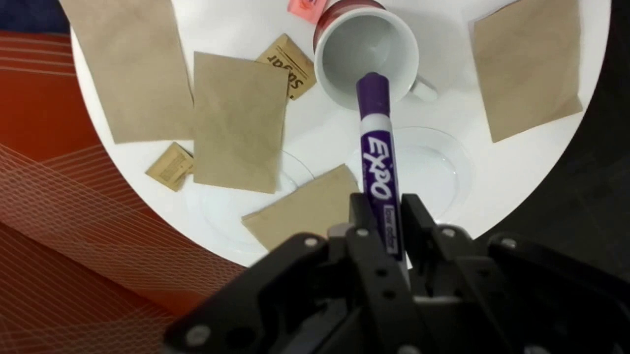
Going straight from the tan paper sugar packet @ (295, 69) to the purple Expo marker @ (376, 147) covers 26.4 cm.
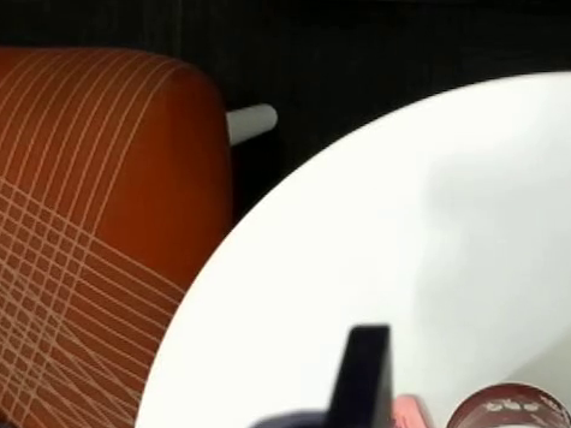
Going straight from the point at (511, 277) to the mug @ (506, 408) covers 9.3 cm.
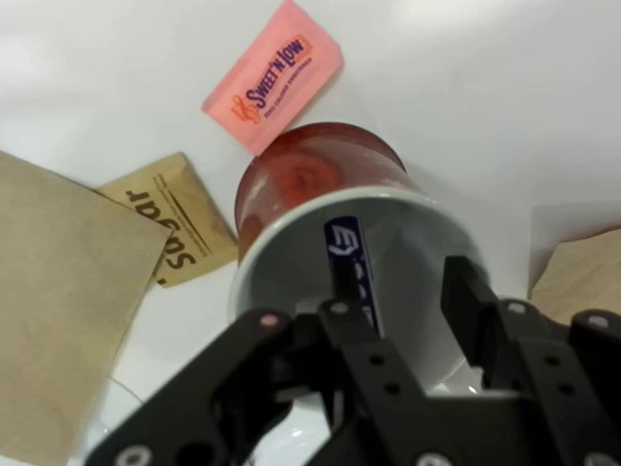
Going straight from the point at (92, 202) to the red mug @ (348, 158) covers 12.7 cm.
